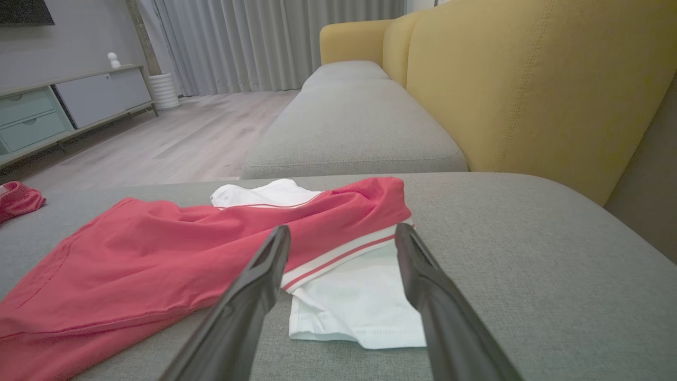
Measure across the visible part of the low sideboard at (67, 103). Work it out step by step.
Real size: about 37.1 cm
Edges: (60, 80), (77, 134)
Size in the image = sqrt((77 - 60)^2 + (134 - 80)^2) = 57 px
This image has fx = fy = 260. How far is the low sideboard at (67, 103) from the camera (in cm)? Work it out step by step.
Distance = focal length * real size / size in the image = 260 * 37.1 / 57 = 169.2 cm
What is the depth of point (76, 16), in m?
2.069
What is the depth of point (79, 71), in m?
2.132
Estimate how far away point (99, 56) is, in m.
2.302
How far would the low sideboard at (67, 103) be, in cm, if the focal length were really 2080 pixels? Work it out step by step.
Distance = focal length * real size / size in the image = 2080 * 37.1 / 57 = 1353.8 cm
